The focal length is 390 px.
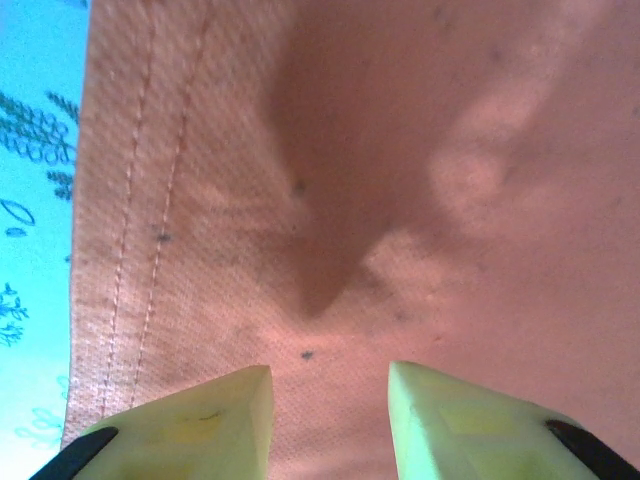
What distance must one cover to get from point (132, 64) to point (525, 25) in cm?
8.1

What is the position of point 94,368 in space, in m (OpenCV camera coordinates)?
(-0.057, 0.032, 0.096)

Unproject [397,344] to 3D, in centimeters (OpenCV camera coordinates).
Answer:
(2.1, 2.9, 10.9)

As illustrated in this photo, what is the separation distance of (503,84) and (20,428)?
0.145m

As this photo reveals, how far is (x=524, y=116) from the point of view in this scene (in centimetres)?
9.0

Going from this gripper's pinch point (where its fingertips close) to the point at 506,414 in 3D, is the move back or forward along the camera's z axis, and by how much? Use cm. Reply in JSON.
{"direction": "back", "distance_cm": 2.7}

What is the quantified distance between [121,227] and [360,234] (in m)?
0.054

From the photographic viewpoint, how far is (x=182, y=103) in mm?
77

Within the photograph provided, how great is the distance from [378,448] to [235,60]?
11.8cm

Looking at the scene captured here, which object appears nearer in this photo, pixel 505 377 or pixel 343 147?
pixel 343 147

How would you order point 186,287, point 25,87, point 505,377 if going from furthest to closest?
point 505,377, point 186,287, point 25,87

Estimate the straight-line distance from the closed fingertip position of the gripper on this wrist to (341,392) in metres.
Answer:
0.021

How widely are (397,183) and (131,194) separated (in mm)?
59

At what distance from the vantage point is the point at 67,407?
9.9cm

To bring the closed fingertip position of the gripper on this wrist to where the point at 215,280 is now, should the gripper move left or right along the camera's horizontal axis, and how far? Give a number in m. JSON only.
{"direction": "left", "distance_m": 0.027}

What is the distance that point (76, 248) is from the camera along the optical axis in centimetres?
8.4

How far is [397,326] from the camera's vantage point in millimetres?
107

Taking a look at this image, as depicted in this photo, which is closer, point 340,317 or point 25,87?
point 25,87

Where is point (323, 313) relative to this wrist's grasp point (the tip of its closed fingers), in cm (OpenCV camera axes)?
(-0.2, -1.5, 0.7)

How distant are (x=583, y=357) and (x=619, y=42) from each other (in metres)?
0.092

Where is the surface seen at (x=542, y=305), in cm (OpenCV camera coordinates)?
(6.4, 1.9, 11.2)

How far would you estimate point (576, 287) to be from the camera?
4.42 inches

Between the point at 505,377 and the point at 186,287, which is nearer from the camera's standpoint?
the point at 186,287

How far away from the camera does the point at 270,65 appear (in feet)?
0.253

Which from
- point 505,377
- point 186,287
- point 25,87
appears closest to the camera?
point 25,87

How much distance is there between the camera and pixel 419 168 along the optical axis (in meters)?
0.091

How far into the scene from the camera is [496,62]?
0.084 meters
